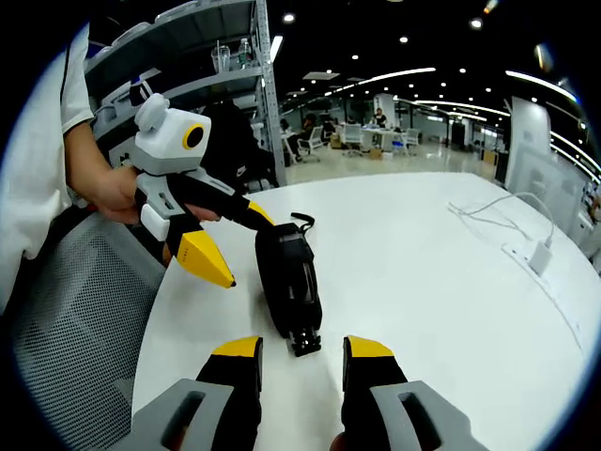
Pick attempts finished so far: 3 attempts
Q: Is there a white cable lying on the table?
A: Yes, on the right side.
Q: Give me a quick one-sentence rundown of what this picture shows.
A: A person holds a white and yellow gripper device over a black object on a white table, with another gripper's yellow-tipped jaws in the foreground and an office behind.
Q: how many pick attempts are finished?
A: 3 attempts
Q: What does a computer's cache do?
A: It keeps frequently used data close at hand so it can be accessed faster.
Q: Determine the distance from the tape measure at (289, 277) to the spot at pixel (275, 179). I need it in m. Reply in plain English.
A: Close to 1.012 m.
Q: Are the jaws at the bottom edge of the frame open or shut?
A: They're open, with a gap between the two tips.
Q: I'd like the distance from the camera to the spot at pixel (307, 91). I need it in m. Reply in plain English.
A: It's roughly 4.493 m from the lens.
